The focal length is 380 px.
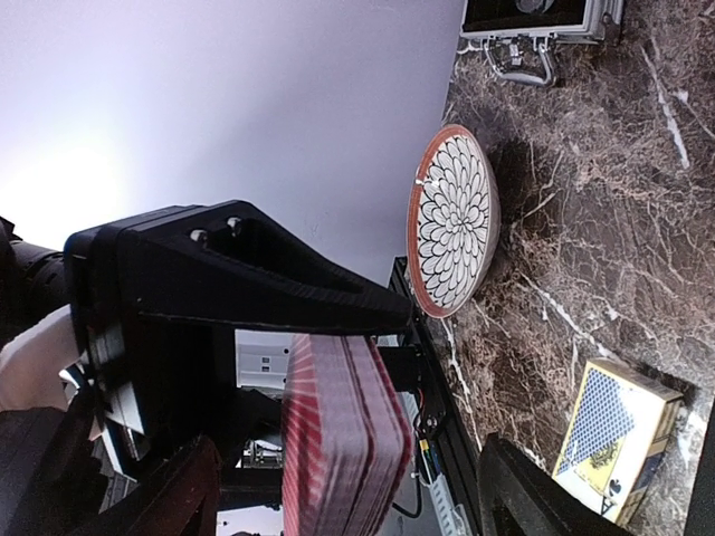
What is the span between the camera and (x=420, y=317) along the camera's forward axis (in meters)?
0.528

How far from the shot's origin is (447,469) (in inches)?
15.83

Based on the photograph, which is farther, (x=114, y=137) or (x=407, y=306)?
(x=114, y=137)

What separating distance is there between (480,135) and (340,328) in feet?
1.163

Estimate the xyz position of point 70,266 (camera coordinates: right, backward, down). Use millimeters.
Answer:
(-82, -93, -1)

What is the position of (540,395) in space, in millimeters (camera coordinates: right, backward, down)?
(152, -264, 100)

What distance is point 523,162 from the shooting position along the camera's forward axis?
30.5 cm

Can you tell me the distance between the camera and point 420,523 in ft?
1.438

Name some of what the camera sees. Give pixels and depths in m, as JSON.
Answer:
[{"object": "deck", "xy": [341, 436], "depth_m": 0.064}]

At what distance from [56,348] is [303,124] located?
0.479 meters

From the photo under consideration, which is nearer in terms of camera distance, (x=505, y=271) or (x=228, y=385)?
(x=228, y=385)

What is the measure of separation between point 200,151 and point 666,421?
58.9 cm

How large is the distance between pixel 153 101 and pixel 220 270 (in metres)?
0.504

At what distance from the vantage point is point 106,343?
97 mm

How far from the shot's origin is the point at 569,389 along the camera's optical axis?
233mm

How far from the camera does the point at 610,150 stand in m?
0.203

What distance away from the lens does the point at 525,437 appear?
10.76 inches

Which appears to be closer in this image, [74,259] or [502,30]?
[74,259]
